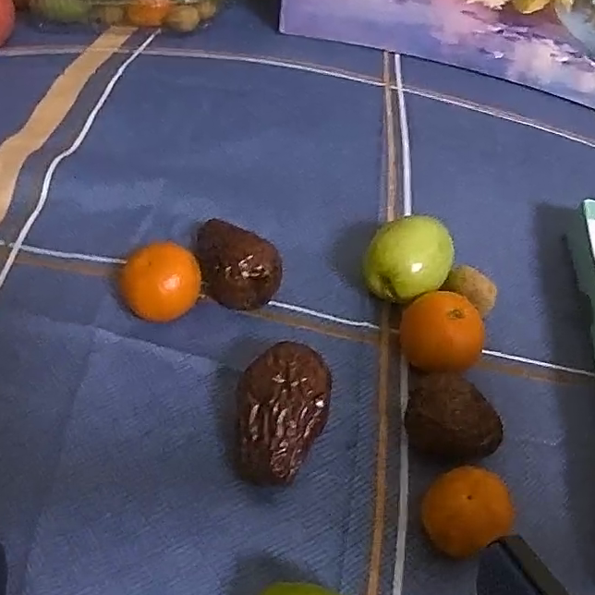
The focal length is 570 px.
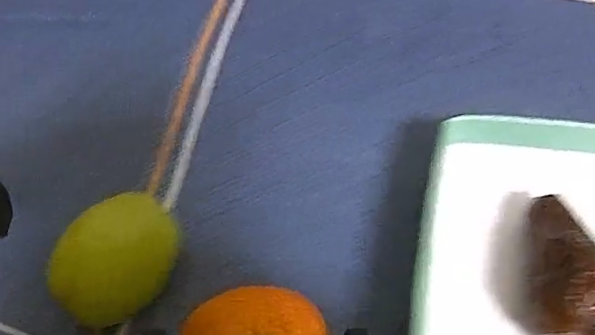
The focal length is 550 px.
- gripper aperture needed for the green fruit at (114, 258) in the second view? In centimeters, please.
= 4.9
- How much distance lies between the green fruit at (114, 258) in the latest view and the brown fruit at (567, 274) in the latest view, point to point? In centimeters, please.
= 14.1
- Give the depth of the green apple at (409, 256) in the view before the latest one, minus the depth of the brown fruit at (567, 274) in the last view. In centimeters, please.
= 9.9
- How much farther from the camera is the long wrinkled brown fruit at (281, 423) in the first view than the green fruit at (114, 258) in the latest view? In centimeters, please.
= 3.3
